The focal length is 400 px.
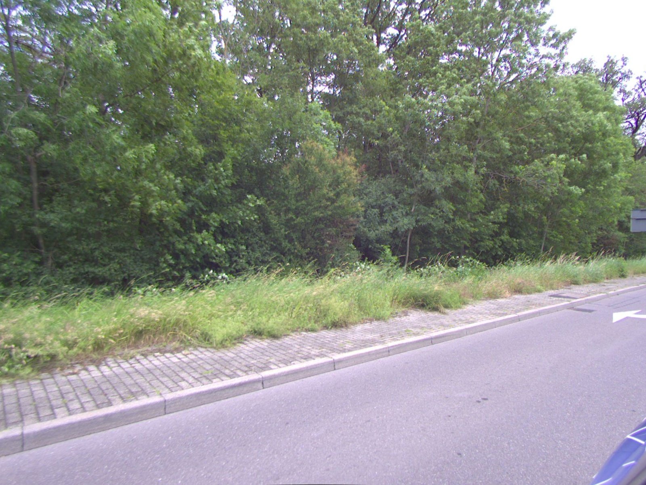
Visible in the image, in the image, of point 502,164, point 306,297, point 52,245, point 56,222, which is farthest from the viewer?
point 502,164

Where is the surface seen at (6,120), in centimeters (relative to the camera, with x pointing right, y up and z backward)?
(-608, 226, -759)

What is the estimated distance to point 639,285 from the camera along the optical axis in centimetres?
1404

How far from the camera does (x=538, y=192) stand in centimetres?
2026

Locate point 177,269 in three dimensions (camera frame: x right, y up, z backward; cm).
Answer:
(-408, -74, -1120)

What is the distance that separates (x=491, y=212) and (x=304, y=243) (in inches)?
450

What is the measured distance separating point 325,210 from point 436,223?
6471mm

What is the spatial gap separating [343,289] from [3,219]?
26.4 ft

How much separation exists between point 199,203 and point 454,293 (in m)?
6.72

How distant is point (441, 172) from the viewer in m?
16.2

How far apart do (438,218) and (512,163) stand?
5985 millimetres

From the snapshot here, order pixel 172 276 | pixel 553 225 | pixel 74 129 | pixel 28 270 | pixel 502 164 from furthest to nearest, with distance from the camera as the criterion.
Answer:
pixel 553 225 → pixel 502 164 → pixel 172 276 → pixel 28 270 → pixel 74 129

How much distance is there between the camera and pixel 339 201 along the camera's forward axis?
458 inches

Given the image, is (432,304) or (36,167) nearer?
(432,304)

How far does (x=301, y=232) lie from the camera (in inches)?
492

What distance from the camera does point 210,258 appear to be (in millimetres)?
11320

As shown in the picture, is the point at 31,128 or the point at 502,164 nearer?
the point at 31,128

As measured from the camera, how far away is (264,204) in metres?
13.2

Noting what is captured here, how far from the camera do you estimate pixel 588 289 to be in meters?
12.7

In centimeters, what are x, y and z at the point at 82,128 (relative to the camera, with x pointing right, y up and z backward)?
(-454, 206, -747)

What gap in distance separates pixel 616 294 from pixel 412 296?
799 cm

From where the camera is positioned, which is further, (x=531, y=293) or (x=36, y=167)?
(x=531, y=293)

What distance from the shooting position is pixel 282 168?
1190cm
